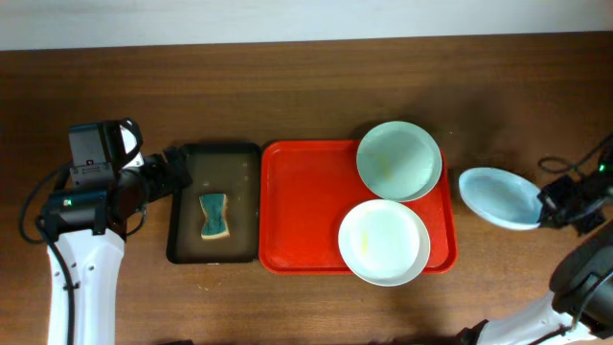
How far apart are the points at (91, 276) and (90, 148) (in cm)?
16.2
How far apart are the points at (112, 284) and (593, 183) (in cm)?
70.4
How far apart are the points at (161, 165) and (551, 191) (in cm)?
65.6
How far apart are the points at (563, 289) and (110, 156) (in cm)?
55.6
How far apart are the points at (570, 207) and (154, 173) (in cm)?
68.1
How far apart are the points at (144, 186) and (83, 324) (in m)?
0.23
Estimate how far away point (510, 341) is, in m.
0.61
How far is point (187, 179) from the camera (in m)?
0.67
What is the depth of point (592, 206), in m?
0.71
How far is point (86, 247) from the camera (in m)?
0.45
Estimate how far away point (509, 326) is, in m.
0.62
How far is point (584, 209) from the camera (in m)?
0.72
